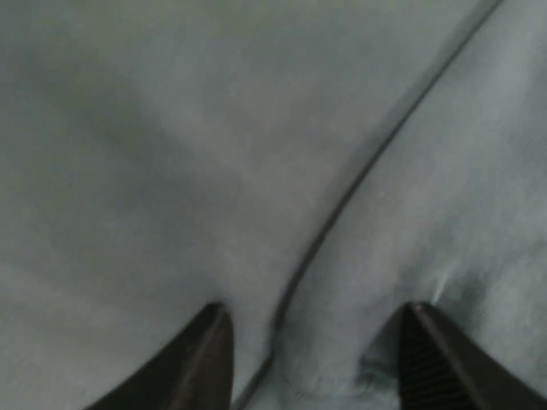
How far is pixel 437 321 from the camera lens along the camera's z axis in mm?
102

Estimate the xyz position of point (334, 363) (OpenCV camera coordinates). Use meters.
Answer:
(0.014, 0.037, 0.121)

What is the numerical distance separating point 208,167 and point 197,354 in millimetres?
34

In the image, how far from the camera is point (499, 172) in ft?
0.332

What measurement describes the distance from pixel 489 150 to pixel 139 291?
77 millimetres

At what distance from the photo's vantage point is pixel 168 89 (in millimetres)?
91

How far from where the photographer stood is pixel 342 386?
123 millimetres

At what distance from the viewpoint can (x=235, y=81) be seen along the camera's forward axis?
90mm

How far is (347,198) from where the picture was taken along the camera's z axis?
0.102 metres

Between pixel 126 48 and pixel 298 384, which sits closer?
pixel 126 48

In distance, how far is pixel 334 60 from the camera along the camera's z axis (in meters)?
0.089

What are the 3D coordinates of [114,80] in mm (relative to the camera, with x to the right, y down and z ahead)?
(-27, -21, 90)

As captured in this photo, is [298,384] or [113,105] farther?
[298,384]

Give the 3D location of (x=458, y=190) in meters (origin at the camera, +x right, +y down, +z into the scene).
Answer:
(0.038, -0.003, 0.103)

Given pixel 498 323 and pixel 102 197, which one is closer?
pixel 102 197

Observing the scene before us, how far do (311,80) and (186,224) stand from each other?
0.038m

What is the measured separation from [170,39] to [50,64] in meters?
0.020

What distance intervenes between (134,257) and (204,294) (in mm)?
17

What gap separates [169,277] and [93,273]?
0.015 m

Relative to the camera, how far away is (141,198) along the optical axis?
10.0 centimetres

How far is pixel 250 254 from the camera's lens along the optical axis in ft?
0.353
